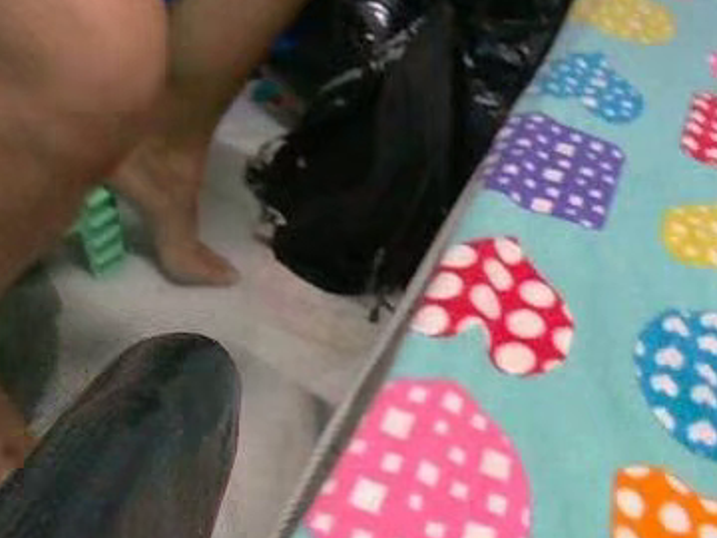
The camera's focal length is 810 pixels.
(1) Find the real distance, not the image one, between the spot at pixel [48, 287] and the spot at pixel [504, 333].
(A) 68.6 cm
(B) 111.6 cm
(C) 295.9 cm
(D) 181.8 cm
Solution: (A) 68.6 cm
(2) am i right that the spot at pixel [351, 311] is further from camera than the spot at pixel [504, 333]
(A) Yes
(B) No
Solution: (A) Yes
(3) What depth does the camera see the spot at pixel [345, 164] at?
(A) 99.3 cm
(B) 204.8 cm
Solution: (A) 99.3 cm
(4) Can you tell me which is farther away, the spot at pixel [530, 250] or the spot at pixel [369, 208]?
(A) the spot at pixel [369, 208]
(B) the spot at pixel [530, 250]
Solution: (A) the spot at pixel [369, 208]
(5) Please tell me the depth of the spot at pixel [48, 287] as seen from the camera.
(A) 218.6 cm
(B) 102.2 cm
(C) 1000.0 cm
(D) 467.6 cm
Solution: (B) 102.2 cm
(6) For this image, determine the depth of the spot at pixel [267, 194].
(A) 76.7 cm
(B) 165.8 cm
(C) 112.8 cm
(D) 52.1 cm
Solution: (C) 112.8 cm
